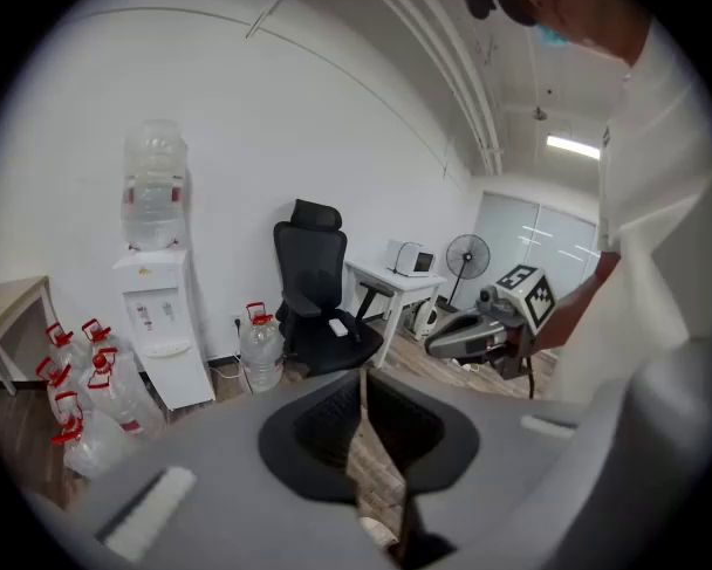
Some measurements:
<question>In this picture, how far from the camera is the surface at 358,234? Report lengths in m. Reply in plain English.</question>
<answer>The z-distance from the camera to the surface at 358,234 is 1.350 m.</answer>
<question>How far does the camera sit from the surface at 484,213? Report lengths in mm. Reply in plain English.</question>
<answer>The surface at 484,213 lies at roughly 2481 mm from the camera.</answer>
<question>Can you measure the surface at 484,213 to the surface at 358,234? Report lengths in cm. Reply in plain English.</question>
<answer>The 3D distance between the surface at 484,213 and the surface at 358,234 comes to 254.6 cm.</answer>
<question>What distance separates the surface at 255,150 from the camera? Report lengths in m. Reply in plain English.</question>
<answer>The surface at 255,150 has a depth from the camera of 0.713 m.</answer>
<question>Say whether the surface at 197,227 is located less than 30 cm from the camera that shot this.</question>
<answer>no</answer>
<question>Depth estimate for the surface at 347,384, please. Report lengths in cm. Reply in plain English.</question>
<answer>The estimated depth of the surface at 347,384 from the camera is 8.9 cm.</answer>
